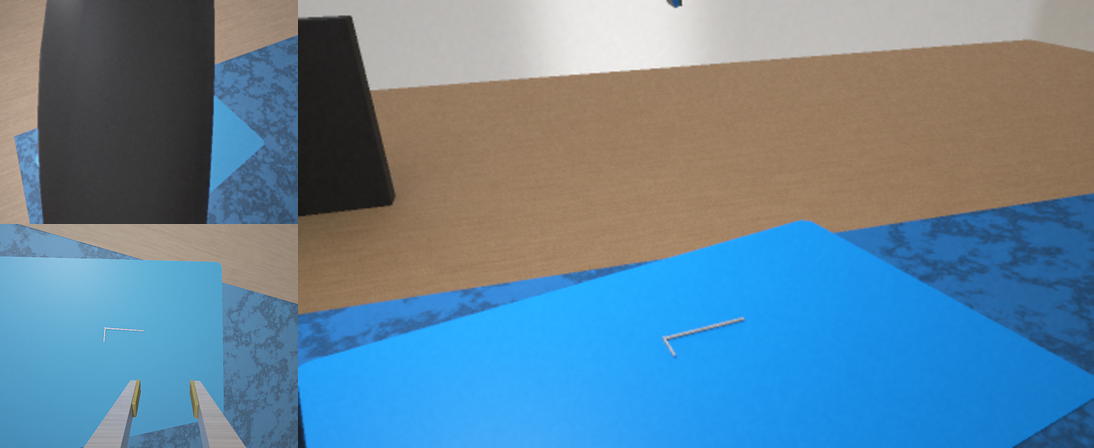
### what is distance of the hex key at pixel (118, 329) to the camera
0.404 metres

### what is distance of point (63, 393) to the camera
0.399 metres

### what is distance of point (102, 270) to the camera
0.385 metres

### what is distance of point (99, 369) to the camera
0.409 metres

### what is distance of point (100, 334) to the camera
0.400 metres

